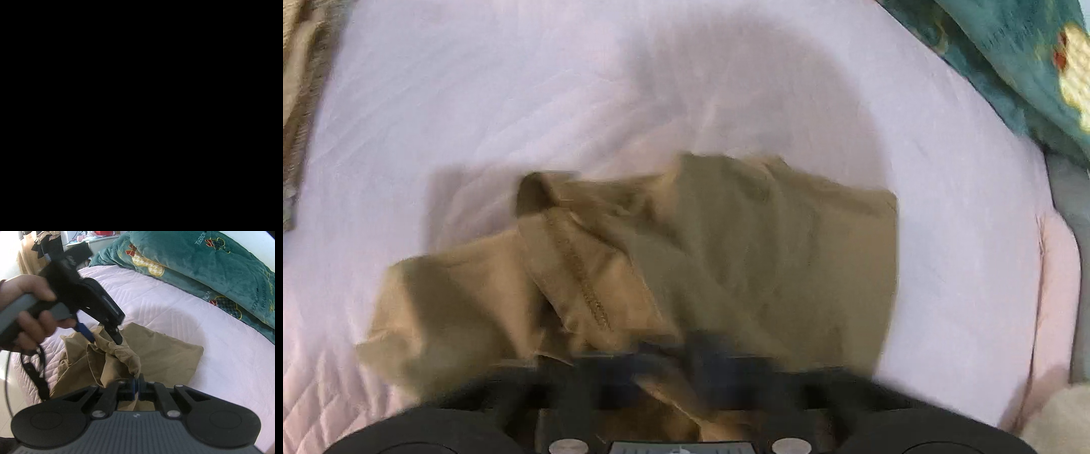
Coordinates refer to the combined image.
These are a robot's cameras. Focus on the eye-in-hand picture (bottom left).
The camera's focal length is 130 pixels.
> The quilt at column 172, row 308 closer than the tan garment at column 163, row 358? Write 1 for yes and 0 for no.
0
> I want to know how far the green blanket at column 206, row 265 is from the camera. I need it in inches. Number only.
15.5
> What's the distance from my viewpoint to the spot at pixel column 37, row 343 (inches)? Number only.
5.4
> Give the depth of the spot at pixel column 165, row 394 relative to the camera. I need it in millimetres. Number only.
77
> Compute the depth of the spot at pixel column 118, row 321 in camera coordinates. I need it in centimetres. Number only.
17.1
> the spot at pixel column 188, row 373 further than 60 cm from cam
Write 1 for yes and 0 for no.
0
